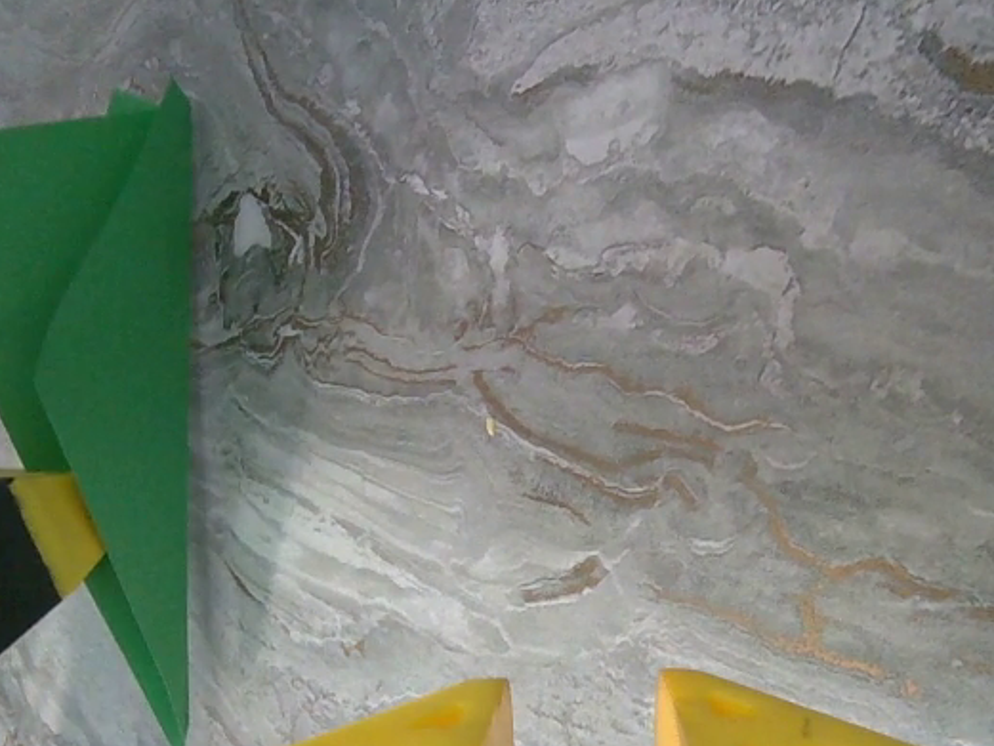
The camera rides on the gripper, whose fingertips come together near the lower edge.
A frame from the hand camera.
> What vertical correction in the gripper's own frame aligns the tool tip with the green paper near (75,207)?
Up by 3.6 centimeters
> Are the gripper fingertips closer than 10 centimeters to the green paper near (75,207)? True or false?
False
